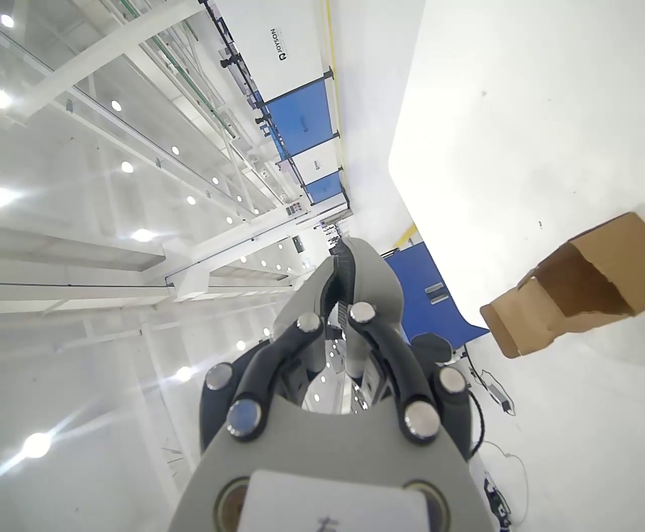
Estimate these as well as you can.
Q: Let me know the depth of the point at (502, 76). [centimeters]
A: 31.3 cm
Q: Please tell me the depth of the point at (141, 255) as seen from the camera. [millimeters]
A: 3916 mm
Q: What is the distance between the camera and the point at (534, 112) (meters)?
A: 0.291 m
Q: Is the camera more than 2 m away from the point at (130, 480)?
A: yes
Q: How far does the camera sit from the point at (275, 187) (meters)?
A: 6.892 m
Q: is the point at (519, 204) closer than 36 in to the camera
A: yes
